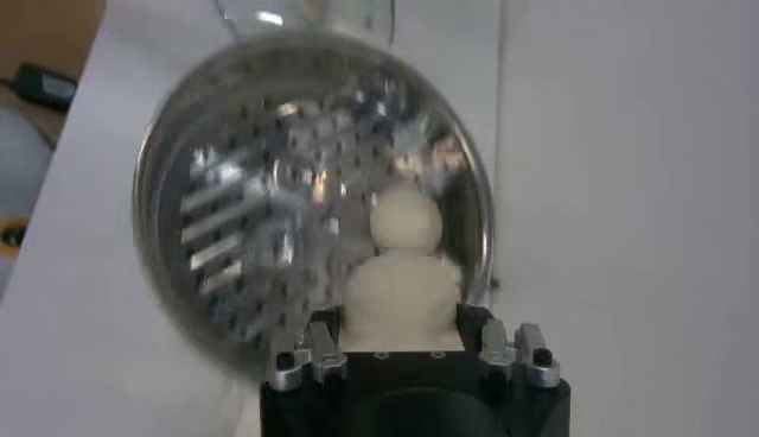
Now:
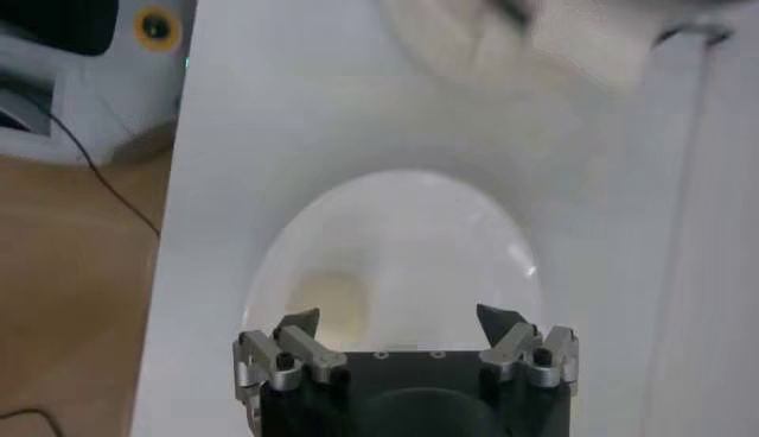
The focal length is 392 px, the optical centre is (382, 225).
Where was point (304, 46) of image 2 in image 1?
[108, 343]
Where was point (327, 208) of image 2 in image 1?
out of view
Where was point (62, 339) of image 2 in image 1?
out of view
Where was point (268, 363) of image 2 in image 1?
on the gripper
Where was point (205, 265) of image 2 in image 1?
out of view
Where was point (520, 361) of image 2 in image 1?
on the gripper
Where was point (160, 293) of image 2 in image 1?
out of view
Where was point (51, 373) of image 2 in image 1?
out of view
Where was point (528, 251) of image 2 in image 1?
out of view
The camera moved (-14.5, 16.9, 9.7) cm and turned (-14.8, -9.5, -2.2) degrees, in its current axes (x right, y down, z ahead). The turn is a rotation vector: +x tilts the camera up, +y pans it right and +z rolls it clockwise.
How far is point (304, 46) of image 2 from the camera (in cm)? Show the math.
Match in image 1: (108, 343)
Lens distortion: small
With the camera's turn undone = (108, 343) rotated by (14.8, 9.5, 2.2) degrees = (201, 224)
Shift in y = 224 - 46 = 178 px
Pixels from centre = 224 - 225 = -1 px
Depth = (focal length · move down - pixels from centre · move ahead) / shift = (392 · 16.9 - (-1) · 9.7) / 178 = (6624.8 - (-9.7)) / 178 = 6634.5 / 178 = 37.3 cm
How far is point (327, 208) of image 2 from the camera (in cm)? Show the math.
Match in image 1: out of view, so can't triangulate
Estimated depth ≈ 35.7 cm
